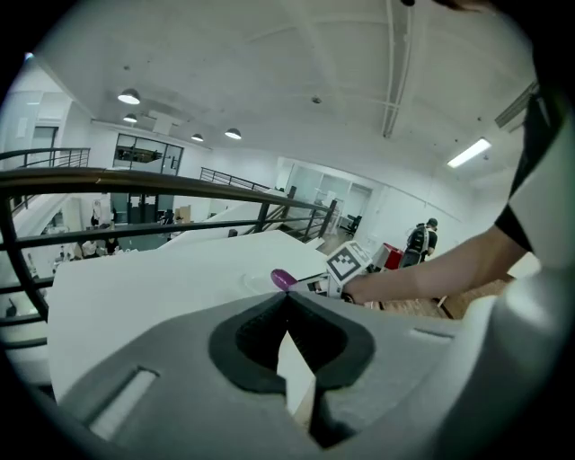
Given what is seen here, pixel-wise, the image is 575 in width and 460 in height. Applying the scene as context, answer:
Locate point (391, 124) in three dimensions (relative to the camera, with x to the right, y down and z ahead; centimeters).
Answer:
(240.2, -243.5, 223.1)

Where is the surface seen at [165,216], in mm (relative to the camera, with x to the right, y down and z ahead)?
(-5651, -578, 4994)

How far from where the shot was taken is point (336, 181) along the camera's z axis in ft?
17.189

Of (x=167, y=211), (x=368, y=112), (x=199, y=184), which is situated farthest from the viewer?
(x=167, y=211)

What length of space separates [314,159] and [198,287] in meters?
4.288

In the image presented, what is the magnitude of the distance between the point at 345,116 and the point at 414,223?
346.9cm

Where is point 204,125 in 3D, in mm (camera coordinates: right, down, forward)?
(-3662, -4522, 4507)

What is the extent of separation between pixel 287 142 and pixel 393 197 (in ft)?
11.902

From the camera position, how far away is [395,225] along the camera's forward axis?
3096 millimetres

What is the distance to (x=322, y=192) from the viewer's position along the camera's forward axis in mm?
5546

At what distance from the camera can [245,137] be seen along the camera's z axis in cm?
455.4

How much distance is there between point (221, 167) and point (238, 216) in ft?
14.927

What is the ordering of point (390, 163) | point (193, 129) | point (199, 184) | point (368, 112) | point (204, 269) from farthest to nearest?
point (193, 129) → point (390, 163) → point (368, 112) → point (199, 184) → point (204, 269)

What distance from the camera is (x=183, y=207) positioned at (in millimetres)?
5888

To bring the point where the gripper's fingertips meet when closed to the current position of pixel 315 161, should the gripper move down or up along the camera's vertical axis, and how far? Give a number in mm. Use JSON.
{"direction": "up", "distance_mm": 2090}

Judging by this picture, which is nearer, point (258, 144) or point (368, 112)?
point (368, 112)

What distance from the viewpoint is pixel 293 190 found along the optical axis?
4362 millimetres

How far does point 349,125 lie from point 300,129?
1.518m

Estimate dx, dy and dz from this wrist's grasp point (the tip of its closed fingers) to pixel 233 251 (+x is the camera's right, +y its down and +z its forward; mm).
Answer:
(-270, 54, 505)

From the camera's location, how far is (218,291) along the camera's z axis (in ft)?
1.212

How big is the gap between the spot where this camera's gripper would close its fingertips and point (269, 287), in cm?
40.2

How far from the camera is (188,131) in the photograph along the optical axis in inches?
163.27

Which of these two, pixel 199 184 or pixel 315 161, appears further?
pixel 315 161

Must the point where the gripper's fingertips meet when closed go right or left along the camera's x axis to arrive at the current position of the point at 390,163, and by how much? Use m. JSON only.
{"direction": "right", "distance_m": 2.739}

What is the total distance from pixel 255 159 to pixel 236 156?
1.041 meters

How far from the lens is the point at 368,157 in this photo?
316.2 cm

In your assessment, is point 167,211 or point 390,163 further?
point 167,211
